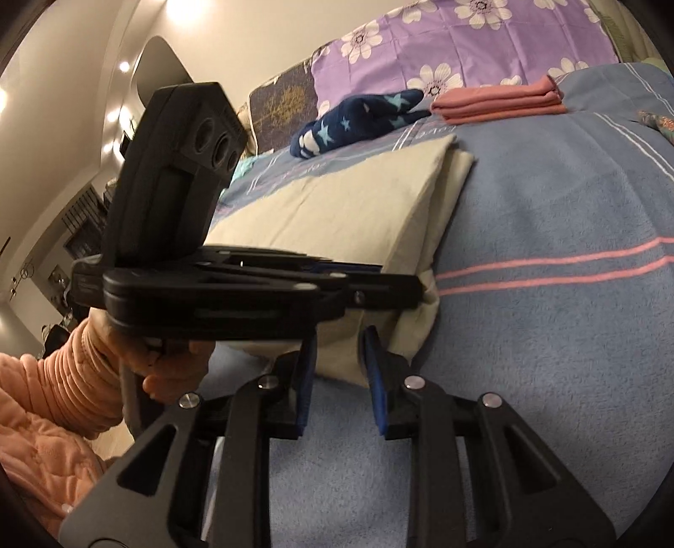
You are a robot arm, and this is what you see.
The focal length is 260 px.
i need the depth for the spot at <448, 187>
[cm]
About 19.1 cm.

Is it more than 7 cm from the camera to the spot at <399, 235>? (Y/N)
Y

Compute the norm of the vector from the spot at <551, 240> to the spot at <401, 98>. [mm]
About 460 mm.

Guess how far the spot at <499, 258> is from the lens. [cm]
I'd estimate 13.3 cm.

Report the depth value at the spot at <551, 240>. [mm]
Maybe 115 mm.

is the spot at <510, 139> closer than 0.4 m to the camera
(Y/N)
Y

